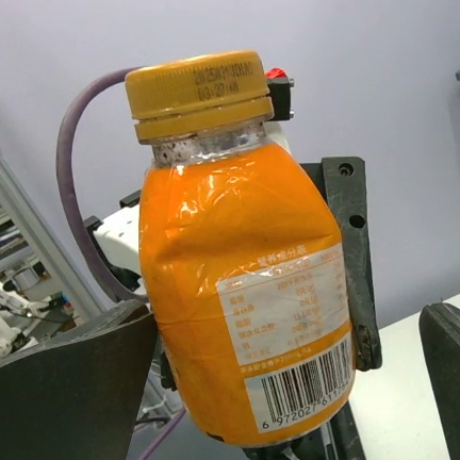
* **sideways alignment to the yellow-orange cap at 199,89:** 2.2 centimetres left
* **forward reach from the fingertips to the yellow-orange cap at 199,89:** 2.7 centimetres
